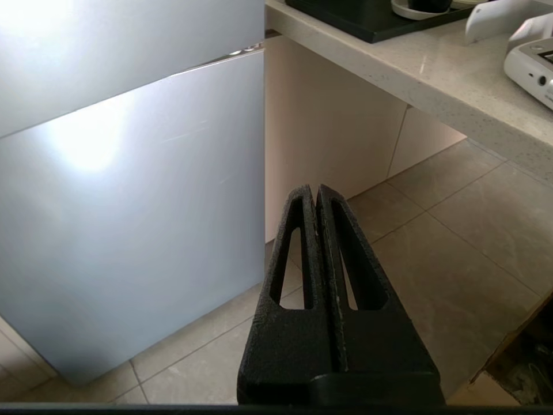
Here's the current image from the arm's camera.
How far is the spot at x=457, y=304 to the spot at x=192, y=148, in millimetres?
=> 980
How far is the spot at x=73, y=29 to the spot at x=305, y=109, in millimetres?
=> 577
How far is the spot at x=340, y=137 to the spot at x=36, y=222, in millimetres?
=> 803
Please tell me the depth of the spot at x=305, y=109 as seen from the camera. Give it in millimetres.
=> 968
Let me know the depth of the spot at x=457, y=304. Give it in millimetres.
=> 1202
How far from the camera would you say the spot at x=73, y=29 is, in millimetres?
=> 508
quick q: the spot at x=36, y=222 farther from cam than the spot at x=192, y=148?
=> No
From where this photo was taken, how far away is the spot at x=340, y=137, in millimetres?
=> 1122
